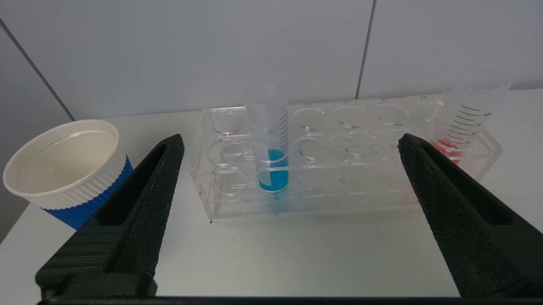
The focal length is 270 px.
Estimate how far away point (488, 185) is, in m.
0.299
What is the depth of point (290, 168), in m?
0.219
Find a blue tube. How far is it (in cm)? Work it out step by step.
Location: (270, 140)
Edges: (252, 138), (288, 137)
Size in pixels = √((288 - 252)² + (138 - 137)²) = 36 px
Actual size ≈ 2.6 cm
Distance = focal length × actual size / size in pixels = 270 × 2.6 / 36 = 19.5 cm
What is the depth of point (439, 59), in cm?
35.0
